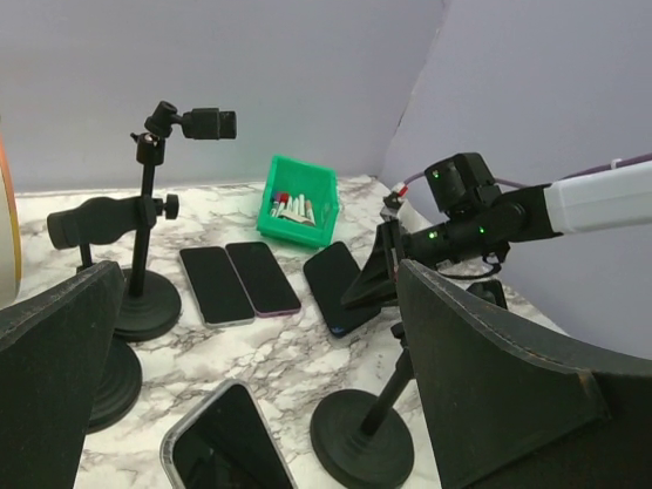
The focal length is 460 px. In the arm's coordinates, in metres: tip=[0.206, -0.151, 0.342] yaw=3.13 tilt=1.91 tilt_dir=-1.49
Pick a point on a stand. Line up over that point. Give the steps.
Stand: pixel (361, 439)
Spot straight below the gripper: below the picture
Error right in the picture ≈ 0.172 m
Error up in the picture ≈ 0.171 m
Picture right, in the arm's axes = (cos(yaw), sin(yaw)) = (cos(3.13), sin(3.13)) = (-1.000, 0.012)
Picture up, in the arm's axes = (-sin(yaw), cos(yaw)) = (-0.012, -1.000)
Move = error right × picture right + error up × picture up = 0.172 × (-1.000, 0.012) + 0.171 × (-0.012, -1.000) = (-0.174, -0.169) m
New position = tip + move = (0.206, -0.151) + (-0.174, -0.169) = (0.032, -0.320) m
Length of the move = √((-0.174)² + (-0.169)²) = 0.243 m
Lined up before the move (within 0.02 m)? 0.243 ≥ 0.02, so no
